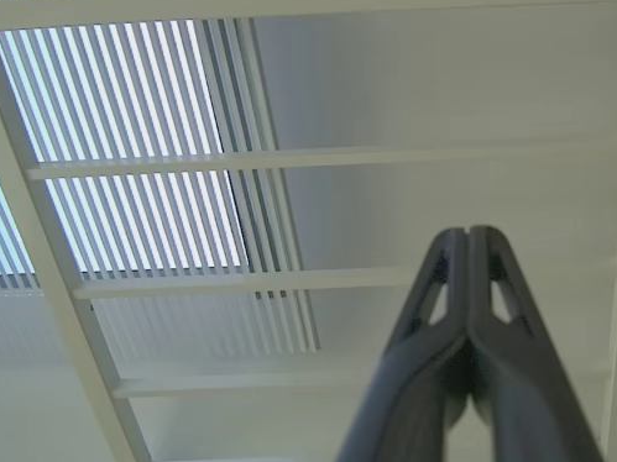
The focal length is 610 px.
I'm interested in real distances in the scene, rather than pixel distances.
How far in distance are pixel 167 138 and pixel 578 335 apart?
71.2 cm

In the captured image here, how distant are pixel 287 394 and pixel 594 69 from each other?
738 mm

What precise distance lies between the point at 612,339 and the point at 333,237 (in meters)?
0.48

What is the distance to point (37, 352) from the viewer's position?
1.25m

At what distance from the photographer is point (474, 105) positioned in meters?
0.85

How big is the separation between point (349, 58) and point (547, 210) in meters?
0.38

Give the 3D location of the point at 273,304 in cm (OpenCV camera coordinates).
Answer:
(-5.2, 12.1, 104.5)

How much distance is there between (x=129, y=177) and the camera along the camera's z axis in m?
0.99

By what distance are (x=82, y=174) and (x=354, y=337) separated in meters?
0.49

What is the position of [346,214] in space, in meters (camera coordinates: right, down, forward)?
(0.062, -0.026, 0.979)

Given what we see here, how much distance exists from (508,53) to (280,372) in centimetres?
66.3

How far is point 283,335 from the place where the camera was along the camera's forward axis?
42.42 inches

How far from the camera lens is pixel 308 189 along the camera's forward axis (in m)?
0.96

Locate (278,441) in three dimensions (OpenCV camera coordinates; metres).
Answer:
(-0.045, 0.358, 1.086)

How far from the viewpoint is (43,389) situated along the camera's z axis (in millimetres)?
1217

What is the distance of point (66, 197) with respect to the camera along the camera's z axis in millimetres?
1038

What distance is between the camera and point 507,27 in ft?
2.57

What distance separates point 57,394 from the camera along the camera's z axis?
1208mm
